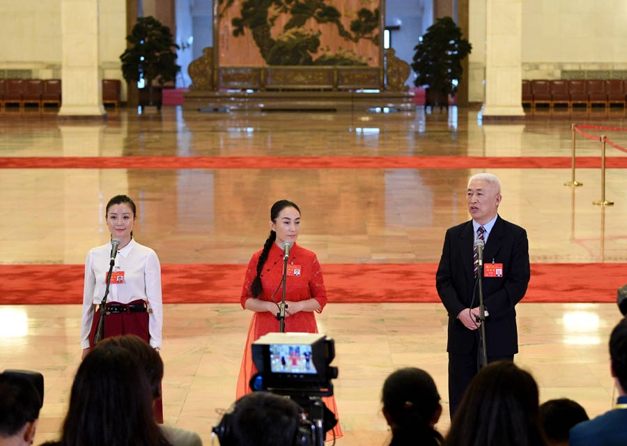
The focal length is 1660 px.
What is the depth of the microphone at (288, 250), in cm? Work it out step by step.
Edges: (289, 240), (284, 260)
Actual size across the view ≈ 9.4 cm
Size in pixels = sqrt((289 - 284)^2 + (260 - 240)^2) = 21 px
Distance from the camera = focal length * actual size / size in pixels = 1660 * 9.4 / 21 = 743.0 cm
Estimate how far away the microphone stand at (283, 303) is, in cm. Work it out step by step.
Edges: (286, 254), (280, 332)
Actual size across the view ≈ 36.1 cm
Size in pixels = sqrt((286 - 280)^2 + (332 - 254)^2) = 78 px
Distance from the camera = focal length * actual size / size in pixels = 1660 * 36.1 / 78 = 768.3 cm
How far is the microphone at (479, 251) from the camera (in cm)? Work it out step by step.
Edges: (480, 238), (477, 264)
Actual size across the view ≈ 12.2 cm
Size in pixels = sqrt((480 - 477)^2 + (264 - 238)^2) = 26 px
Distance from the camera = focal length * actual size / size in pixels = 1660 * 12.2 / 26 = 778.9 cm
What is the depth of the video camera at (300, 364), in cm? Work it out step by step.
Edges: (255, 367), (337, 367)
Actual size across the view ≈ 24.8 cm
Size in pixels = 337 - 255 = 82 px
Distance from the camera = focal length * actual size / size in pixels = 1660 * 24.8 / 82 = 502.0 cm
